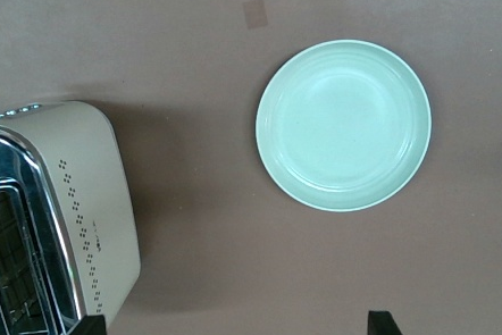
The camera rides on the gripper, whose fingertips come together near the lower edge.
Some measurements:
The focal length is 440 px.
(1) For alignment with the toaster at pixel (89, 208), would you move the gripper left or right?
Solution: My answer: left.
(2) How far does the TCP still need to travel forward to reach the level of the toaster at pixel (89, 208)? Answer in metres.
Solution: 0.252 m forward.
